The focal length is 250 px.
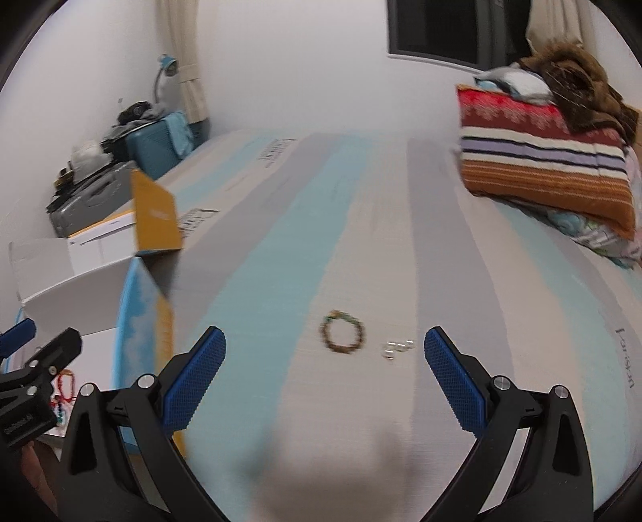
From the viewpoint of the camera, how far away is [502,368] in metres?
0.247

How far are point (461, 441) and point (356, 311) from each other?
223mm

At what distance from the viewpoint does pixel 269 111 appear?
1.050m

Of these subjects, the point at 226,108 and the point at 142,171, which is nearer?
the point at 142,171

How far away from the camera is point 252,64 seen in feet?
2.914

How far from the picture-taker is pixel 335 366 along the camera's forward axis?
0.272m

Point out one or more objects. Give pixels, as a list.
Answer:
- folded striped blanket (542, 161)

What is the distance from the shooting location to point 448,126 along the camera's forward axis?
0.917 meters

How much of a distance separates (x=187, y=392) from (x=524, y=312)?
45.3 centimetres

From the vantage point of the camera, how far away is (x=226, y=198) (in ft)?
2.149

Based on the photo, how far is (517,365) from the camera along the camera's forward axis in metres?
0.244

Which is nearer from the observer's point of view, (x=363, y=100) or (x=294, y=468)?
(x=294, y=468)

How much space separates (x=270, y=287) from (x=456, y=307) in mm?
288

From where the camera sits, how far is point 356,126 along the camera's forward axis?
102.7 cm

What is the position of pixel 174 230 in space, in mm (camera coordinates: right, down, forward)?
(-308, -62, 425)

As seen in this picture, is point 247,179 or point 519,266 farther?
point 247,179

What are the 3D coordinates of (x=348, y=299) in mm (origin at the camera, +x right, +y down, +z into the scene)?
(29, 54, 354)

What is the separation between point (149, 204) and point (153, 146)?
86.5cm
